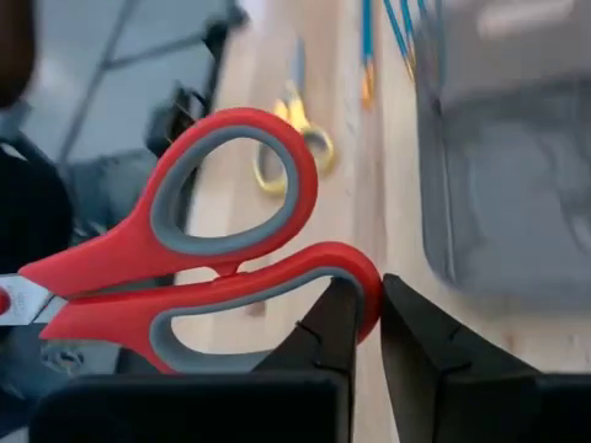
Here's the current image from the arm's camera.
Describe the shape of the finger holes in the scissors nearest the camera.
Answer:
They are rounded, elongated loops.
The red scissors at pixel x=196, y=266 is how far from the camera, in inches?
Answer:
4.5
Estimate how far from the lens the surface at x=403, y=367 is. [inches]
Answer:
2.9
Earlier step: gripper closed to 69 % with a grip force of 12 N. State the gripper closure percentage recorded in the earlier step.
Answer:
69 %
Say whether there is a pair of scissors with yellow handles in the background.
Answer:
Yes, there is.
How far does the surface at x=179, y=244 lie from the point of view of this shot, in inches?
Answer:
4.4
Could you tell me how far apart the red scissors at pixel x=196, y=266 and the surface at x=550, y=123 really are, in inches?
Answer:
10.8
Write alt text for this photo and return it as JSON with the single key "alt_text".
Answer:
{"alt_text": "A robot gripper holds a pair of scissors by the handle above a blurry wooden table with a grey tray and other tools."}
